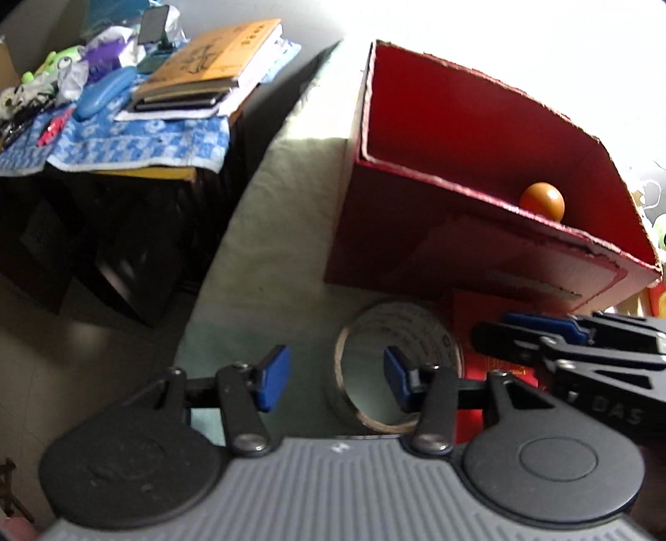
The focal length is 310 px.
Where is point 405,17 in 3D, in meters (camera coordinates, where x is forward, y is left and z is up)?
(0.463, -0.126, 0.535)

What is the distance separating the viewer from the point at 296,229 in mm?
273

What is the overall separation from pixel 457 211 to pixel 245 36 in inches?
19.05

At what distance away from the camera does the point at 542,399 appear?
0.228 ft

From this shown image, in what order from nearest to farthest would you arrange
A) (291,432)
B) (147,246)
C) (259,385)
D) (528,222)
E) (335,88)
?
1. (259,385)
2. (528,222)
3. (291,432)
4. (335,88)
5. (147,246)

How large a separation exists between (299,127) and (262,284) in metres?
0.209

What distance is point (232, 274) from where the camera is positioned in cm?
24.4

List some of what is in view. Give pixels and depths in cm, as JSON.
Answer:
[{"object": "blue checked cloth", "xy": [137, 146], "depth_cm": 30.8}, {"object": "open red box", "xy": [458, 125], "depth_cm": 29.0}, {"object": "pale green tabletop", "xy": [271, 250], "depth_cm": 26.0}]

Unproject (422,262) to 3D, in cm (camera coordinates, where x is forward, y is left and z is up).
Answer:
(20.4, -5.2, 1.0)

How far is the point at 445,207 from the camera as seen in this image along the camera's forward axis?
0.155 m

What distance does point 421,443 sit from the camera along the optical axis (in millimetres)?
57

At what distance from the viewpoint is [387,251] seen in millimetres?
199

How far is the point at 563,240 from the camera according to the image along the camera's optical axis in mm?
160

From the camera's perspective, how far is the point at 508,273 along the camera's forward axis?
0.659 ft

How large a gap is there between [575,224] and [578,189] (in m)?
0.045

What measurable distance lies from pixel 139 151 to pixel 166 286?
2.501 ft

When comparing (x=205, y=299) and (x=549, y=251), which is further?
(x=205, y=299)

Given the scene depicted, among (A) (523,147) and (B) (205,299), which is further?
(A) (523,147)
